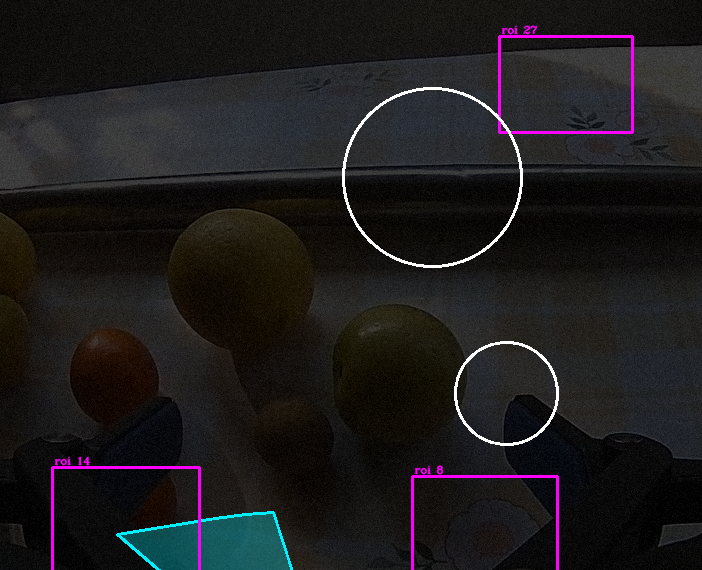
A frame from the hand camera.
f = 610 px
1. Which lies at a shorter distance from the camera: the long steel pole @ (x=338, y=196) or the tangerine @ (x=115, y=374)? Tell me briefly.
Pretty sure it's the tangerine.
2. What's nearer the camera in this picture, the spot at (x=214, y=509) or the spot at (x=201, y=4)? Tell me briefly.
That would be the spot at (x=214, y=509).
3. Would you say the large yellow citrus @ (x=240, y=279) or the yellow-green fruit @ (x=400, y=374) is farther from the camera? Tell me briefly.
The large yellow citrus is more distant.
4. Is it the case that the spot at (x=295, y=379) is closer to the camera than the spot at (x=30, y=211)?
yes
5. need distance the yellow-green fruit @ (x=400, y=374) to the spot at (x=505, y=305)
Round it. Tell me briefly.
Around 8 centimeters, point to point.
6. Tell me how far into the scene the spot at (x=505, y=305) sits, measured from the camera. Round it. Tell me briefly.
The camera is 25 centimeters from the spot at (x=505, y=305).
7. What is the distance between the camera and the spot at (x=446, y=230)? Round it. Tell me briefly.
Maybe 29 centimeters.
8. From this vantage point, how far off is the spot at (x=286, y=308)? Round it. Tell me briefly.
23 centimeters.
